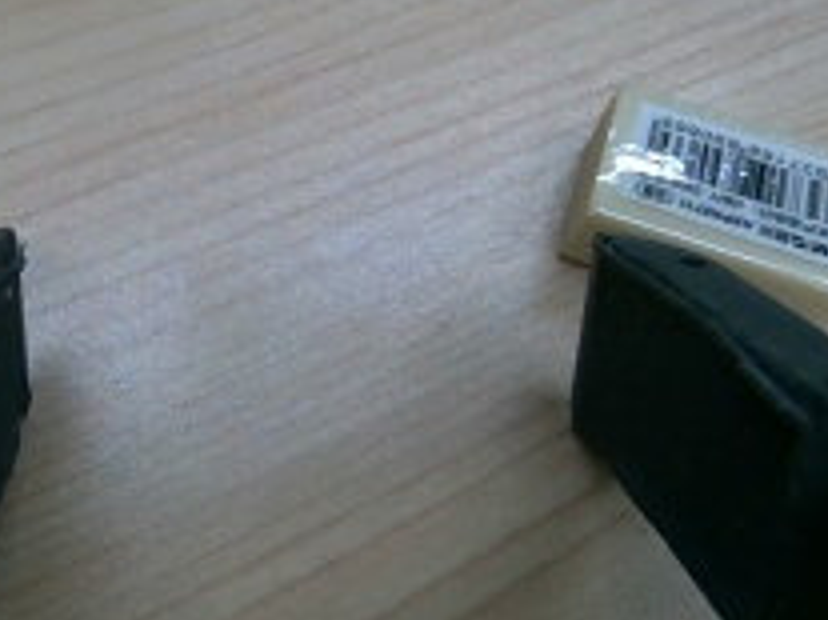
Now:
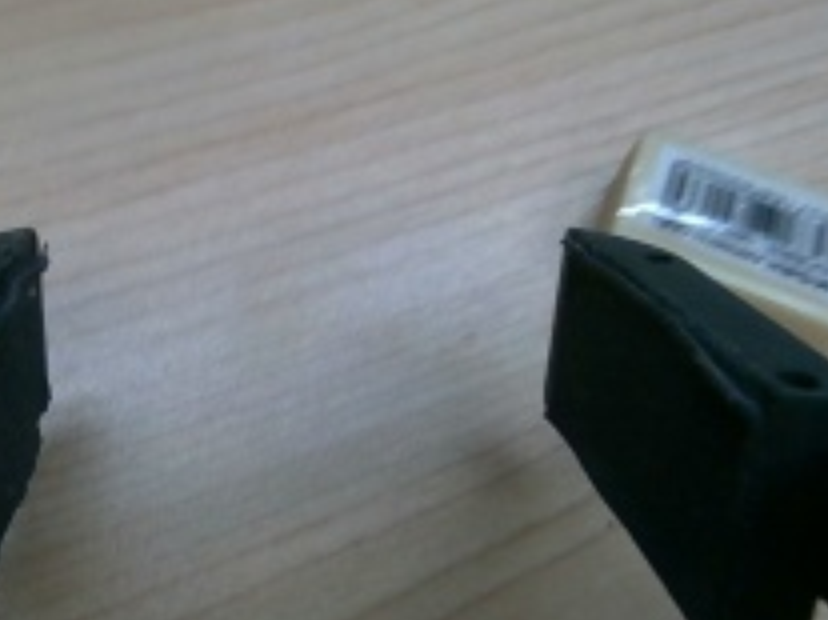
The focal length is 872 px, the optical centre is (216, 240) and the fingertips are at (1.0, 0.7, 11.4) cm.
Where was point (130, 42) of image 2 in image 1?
[59, 23]
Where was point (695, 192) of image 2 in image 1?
[678, 152]
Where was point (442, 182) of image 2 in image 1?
[405, 155]
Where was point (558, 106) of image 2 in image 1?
[526, 63]
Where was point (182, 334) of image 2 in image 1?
[131, 346]
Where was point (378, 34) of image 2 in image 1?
out of view
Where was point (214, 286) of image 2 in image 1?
[163, 289]
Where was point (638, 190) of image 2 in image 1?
[616, 153]
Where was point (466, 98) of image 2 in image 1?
[427, 60]
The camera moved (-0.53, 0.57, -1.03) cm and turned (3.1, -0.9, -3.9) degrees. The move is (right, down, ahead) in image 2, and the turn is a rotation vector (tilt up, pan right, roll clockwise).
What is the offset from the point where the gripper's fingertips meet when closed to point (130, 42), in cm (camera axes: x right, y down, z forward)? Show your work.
Same point in image 1: (59, 23)
Lens distortion: small
Without the rotation = (59, 23) rotated by (-3.1, 0.9, 3.9) degrees = (88, 63)
Shift in x = 88 − 130 = -42 px
Pixels from centre = 88 − 216 = -128 px
Depth = (focal length × move right − pixels from centre × move ahead) / shift = (872 × (-0.53) − (-128) × (-1.03)) / (-42) = (-462.16 − 131.84) / (-42) = -594 / (-42) = 14.1 cm
Right of the camera = (x − centre x) × depth / focal length = (130 − 216) × 14.1 / 872 = -1.4 cm
Down from the camera = (y − centre y) × depth / focal length = (42 − 240) × 14.1 / 872 = -3.2 cm
From the fingertips = (right, down, depth) − fingertips = (-1.4, -3.2, 14.1) − (1.0, 0.7, 11.4) = (-2.4, -3.9, 2.7) cm
Between the fingers? no
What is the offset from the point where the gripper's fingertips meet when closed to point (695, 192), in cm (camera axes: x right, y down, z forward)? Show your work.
Same point in image 1: (678, 152)
Lens distortion: small
Without the rotation = (678, 152) rotated by (-3.1, 0.9, 3.9) degrees = (698, 231)
Shift in y = 231 − 192 = 39 px
Pixels from centre = 231 − 240 = -9 px
Depth = (focal length × move down − pixels from centre × move ahead) / shift = (872 × 0.57 − (-9) × (-1.03)) / 39 = (497.04 − 9.27) / 39 = 487.77 / 39 = 12.5 cm
Right of the camera = (x − centre x) × depth / focal length = (695 − 216) × 12.5 / 872 = 6.9 cm
Down from the camera = (y − centre y) × depth / focal length = (192 − 240) × 12.5 / 872 = -0.7 cm
From the fingertips = (right, down, depth) − fingertips = (6.9, -0.7, 12.5) − (1.0, 0.7, 11.4) = (5.9, -1.4, 1.1) cm
Between the fingers? no
